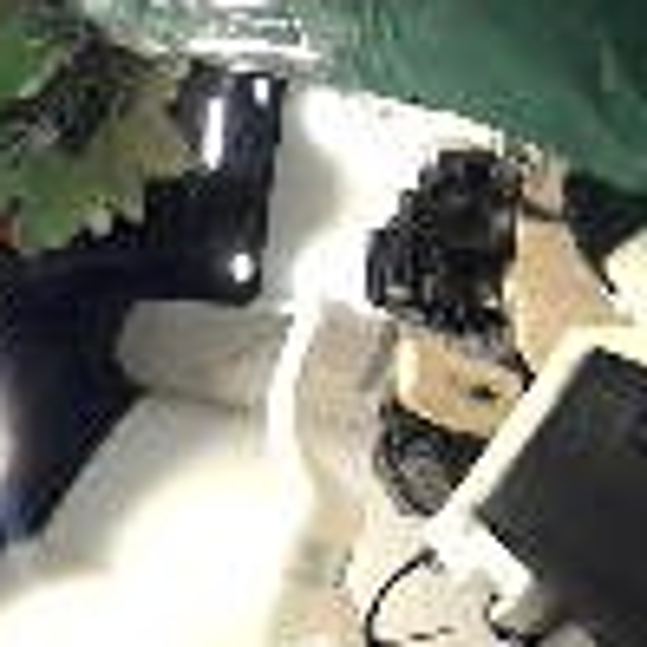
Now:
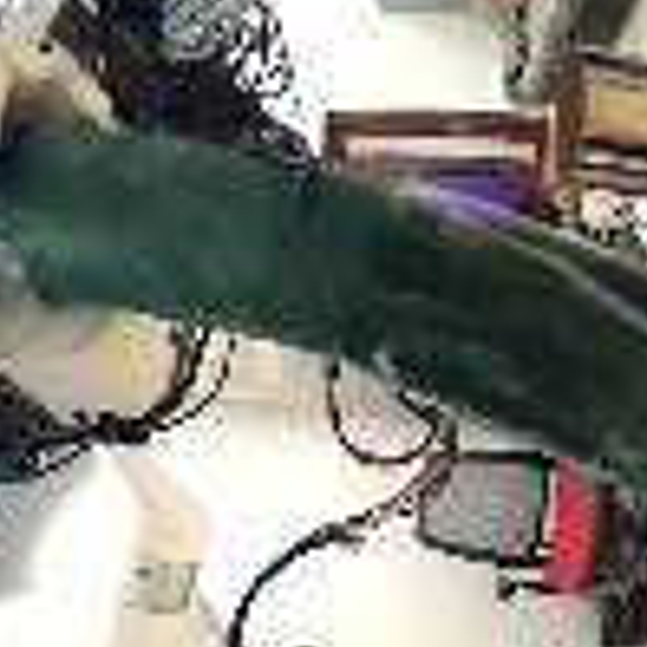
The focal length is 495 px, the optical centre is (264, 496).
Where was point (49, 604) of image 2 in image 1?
[127, 587]
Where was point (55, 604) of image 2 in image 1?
[134, 588]
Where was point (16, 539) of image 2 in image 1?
[97, 524]
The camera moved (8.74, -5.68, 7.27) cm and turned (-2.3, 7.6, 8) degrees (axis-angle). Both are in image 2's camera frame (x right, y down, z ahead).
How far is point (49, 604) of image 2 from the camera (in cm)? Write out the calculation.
In image 1: (127, 587)
Lens distortion: too large to triangulate
Depth by eye ≈ 227.2 cm
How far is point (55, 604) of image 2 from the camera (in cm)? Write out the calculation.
In image 1: (134, 588)
Lens distortion: too large to triangulate
Depth by eye ≈ 227.1 cm
